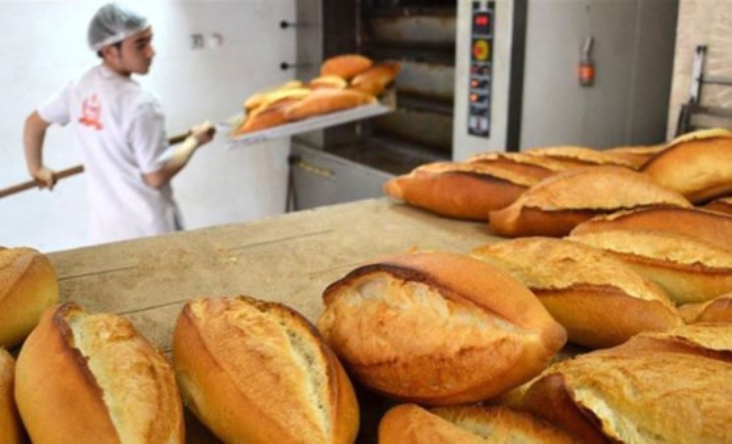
What's the range from the camera to the pile of bread @ 319,92? I need it in metres. Return JSON. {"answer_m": 3.38}
Tell me if the white t-shirt is nearer to the camera than 4 meters. Return JSON. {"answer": true}
Give me the depth of point 703,163. I need it in metres. Return JSON. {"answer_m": 2.32}
Along the viewing direction, how far away is point 105,360? I need it in metres. Return JSON. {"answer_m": 1.81}
Is point 310,279 less than 4.6 meters out from the lens? Return JSON. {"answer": true}
what depth is point 668,264 at
I need it in metres. Return JSON. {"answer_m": 2.01}
Length of the straight line joining the white t-shirt @ 117,153 and the pile of bread @ 319,92? I need it in metres. Return JSON. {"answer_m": 0.66}
Measure the straight-line distance from point 105,360 to point 703,163. I need it in metres. Return JSON. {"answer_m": 1.33}
